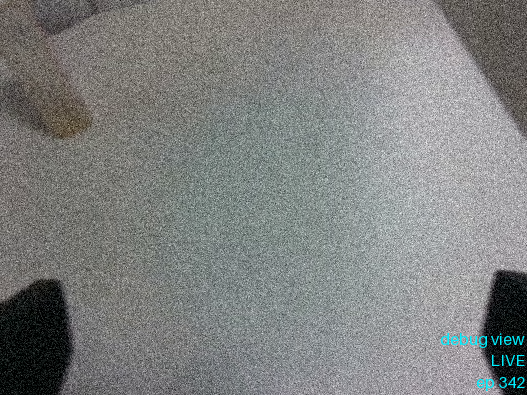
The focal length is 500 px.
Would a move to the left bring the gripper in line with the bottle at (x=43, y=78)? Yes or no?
Yes.
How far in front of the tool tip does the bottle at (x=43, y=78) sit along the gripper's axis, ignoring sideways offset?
Roughly 400mm.
